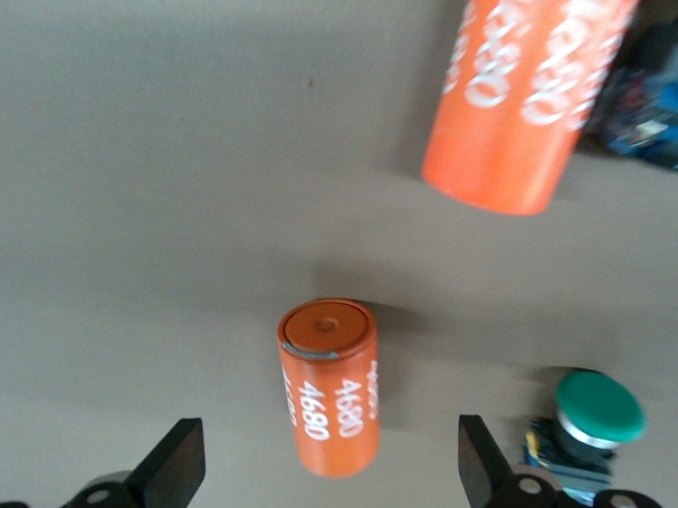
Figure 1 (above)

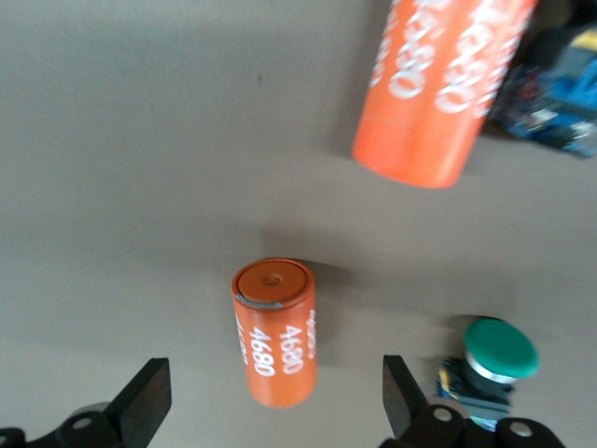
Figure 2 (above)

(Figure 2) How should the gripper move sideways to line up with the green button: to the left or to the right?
right
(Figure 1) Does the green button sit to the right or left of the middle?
right
